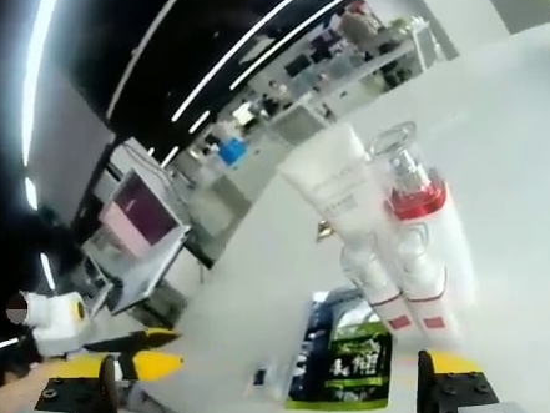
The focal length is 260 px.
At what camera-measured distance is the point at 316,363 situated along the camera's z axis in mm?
247

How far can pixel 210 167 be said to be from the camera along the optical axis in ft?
11.520

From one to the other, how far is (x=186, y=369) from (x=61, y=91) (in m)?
0.748

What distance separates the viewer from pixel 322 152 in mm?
171

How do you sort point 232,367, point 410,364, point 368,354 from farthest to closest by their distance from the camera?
point 232,367, point 368,354, point 410,364

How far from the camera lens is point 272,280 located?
0.467 meters

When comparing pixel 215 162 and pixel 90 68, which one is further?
pixel 215 162

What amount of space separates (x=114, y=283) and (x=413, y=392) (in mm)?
1520

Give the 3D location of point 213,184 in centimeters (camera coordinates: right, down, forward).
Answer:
(-82.3, -31.5, 352.0)

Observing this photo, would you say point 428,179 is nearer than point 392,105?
Yes

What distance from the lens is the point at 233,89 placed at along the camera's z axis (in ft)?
14.623

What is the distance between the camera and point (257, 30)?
393.2cm

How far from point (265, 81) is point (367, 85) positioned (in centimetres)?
258.3

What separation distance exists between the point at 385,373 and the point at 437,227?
13.8 centimetres

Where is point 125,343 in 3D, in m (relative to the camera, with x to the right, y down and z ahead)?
(-0.191, 0.169, 0.263)

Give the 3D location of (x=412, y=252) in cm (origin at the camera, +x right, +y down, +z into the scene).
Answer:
(7.9, 2.4, 13.5)

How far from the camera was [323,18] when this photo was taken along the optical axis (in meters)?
3.715

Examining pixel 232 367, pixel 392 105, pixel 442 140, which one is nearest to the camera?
pixel 232 367

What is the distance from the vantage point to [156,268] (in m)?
0.633

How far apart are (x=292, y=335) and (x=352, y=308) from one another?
91mm

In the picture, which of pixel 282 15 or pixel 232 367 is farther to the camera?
pixel 282 15

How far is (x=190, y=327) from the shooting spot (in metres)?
0.541

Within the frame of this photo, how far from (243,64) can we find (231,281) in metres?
4.604
